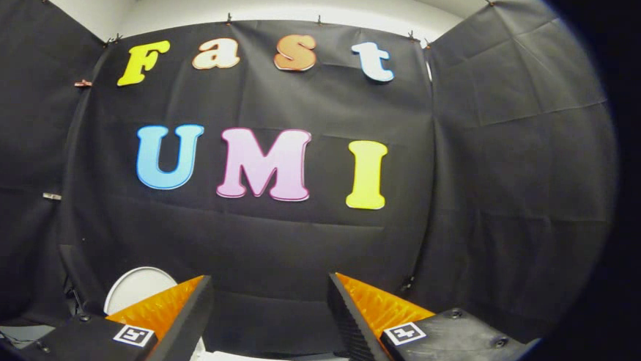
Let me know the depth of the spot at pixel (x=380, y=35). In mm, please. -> 1110mm
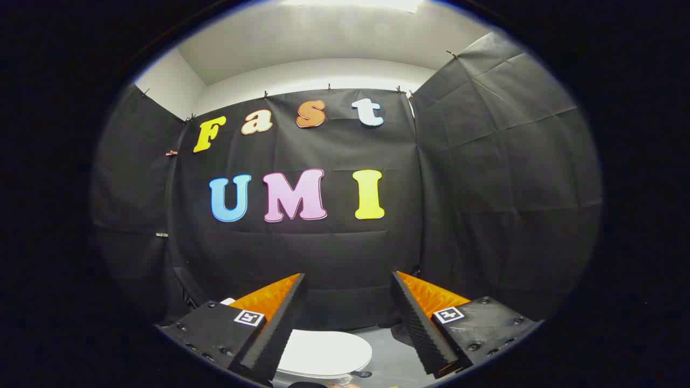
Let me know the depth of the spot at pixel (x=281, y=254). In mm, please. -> 892mm
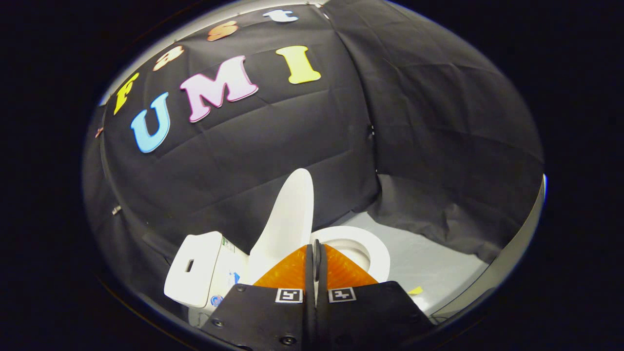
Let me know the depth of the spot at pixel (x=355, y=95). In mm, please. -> 732mm
